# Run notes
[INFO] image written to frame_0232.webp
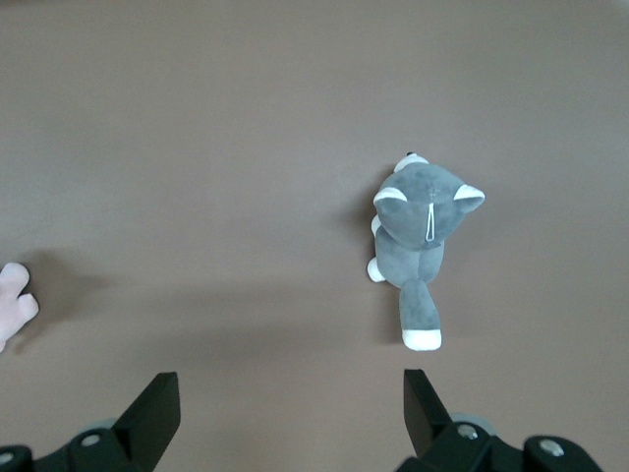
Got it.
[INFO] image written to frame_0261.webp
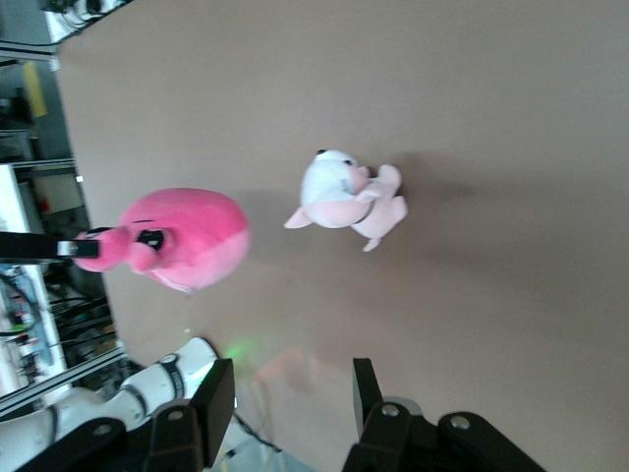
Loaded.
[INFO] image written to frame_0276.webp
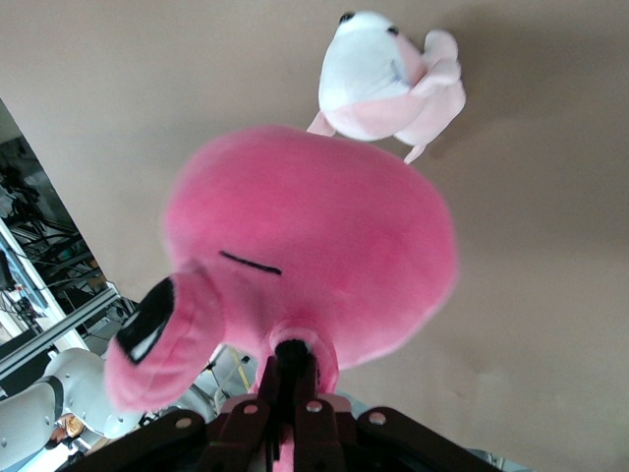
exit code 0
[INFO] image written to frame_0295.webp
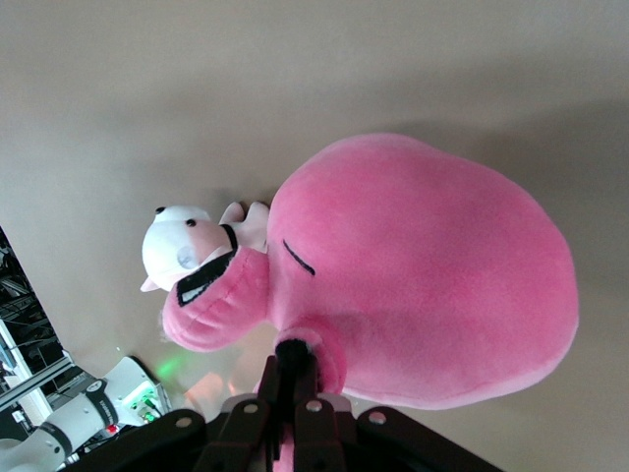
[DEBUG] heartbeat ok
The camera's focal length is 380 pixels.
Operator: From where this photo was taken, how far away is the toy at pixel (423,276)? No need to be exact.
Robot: roughly 169 millimeters
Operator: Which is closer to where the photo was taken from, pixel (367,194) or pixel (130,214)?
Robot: pixel (367,194)
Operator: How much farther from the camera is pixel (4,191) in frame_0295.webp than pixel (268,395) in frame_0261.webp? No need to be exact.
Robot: 153 millimeters
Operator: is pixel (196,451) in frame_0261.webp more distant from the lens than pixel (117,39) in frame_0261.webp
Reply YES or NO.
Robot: NO
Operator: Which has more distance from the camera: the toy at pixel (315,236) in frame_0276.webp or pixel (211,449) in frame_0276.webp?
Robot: the toy at pixel (315,236) in frame_0276.webp
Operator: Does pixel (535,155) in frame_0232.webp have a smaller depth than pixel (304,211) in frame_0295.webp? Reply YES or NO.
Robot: NO
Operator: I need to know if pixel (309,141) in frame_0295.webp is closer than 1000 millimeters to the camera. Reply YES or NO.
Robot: YES
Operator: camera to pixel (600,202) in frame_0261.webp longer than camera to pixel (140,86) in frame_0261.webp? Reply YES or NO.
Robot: NO
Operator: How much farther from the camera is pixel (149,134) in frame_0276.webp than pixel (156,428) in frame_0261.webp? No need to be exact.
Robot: 701 millimeters
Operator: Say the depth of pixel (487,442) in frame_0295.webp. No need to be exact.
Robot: roughly 486 millimeters
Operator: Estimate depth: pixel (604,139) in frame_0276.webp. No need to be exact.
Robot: roughly 386 millimeters
